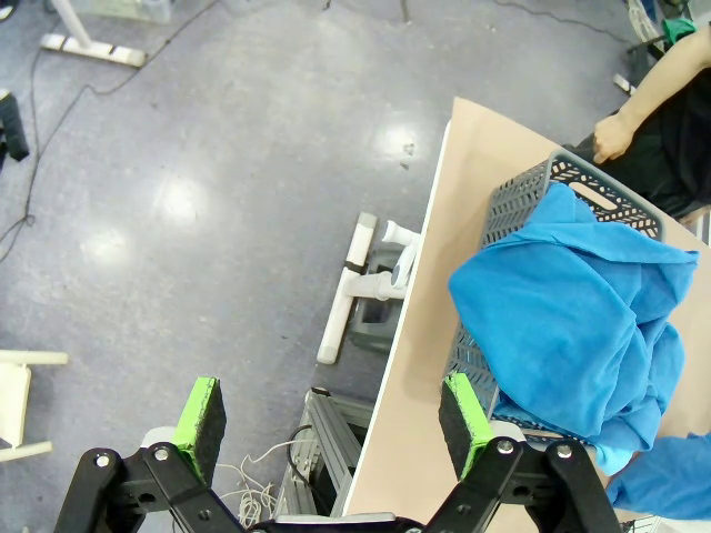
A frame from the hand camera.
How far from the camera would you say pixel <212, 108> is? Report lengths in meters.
Roughly 1.237 m from the viewpoint.
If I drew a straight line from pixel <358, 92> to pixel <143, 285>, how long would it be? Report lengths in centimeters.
Straight line: 98.8 cm.
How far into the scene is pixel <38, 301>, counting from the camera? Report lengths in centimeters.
Pixel <38, 301> sits about 107.4 cm away.
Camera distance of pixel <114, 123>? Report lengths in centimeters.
I'd estimate 115.8 cm.
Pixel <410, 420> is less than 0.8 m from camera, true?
Yes
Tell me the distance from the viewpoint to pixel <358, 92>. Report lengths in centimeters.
Roughly 135.3 cm from the viewpoint.
